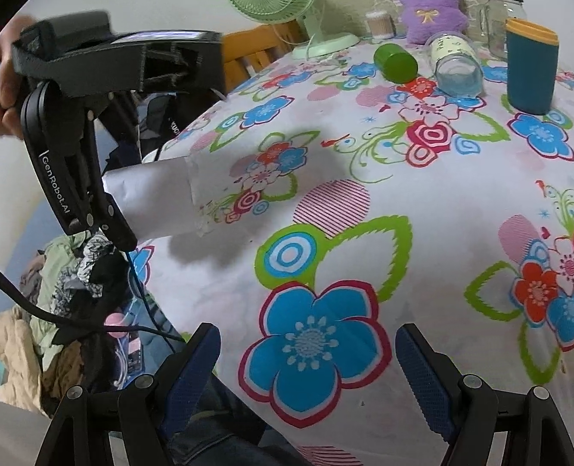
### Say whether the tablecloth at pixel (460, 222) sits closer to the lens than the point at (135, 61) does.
No.

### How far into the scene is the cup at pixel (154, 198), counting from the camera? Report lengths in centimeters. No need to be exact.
Around 17cm.

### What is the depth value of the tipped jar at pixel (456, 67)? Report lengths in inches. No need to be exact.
Around 8in.

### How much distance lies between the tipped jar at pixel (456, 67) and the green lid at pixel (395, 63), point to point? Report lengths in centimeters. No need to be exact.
Around 9cm.

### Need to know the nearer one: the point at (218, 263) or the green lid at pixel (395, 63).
The point at (218, 263).

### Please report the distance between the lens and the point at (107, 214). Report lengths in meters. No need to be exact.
Around 0.14m.

